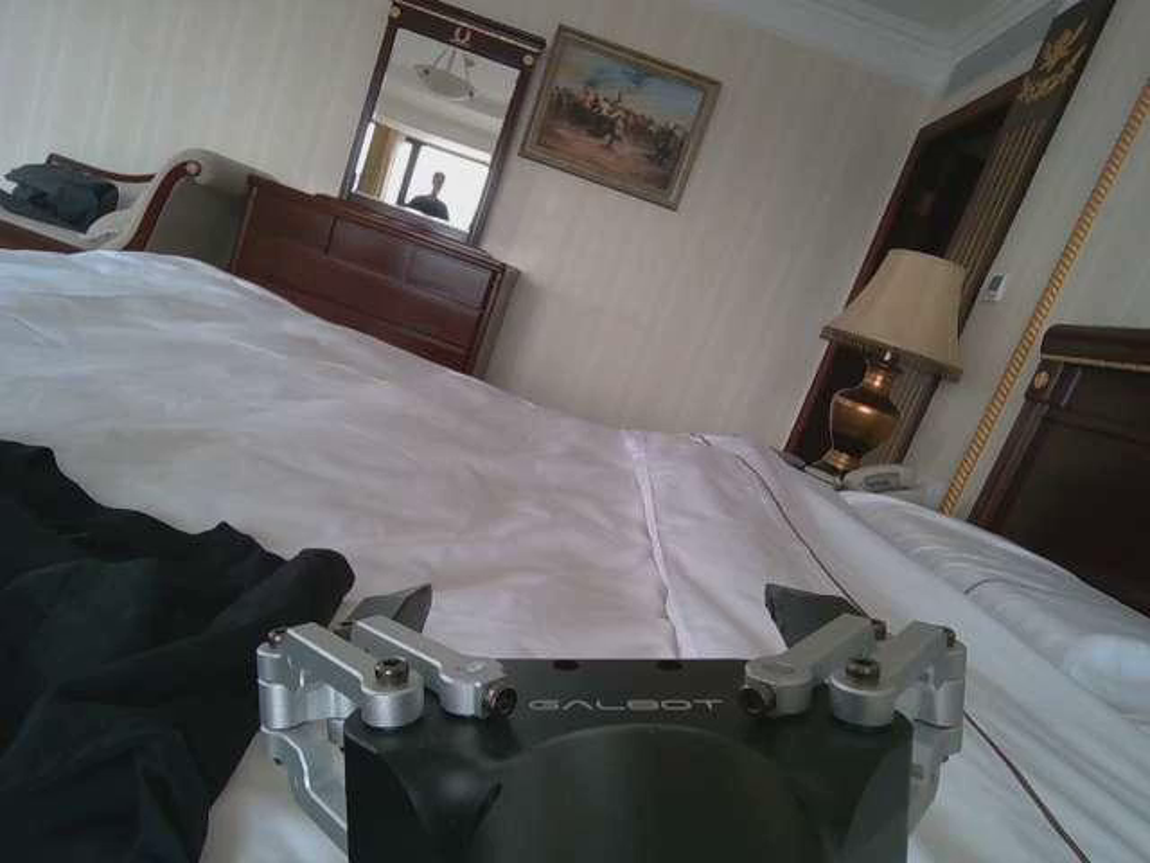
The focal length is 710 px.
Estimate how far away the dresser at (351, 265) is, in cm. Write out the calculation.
Real size ~ 117.1 cm
Edge pixels: (242, 225), (498, 321)
Apparent size = sqrt((498 - 242)**2 + (321 - 225)**2) = 273 px
Distance from the camera = focal length * real size / apparent size = 710 * 117.1 / 273 = 304.5 cm
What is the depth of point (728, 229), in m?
3.39
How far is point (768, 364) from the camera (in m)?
3.50
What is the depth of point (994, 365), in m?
2.02
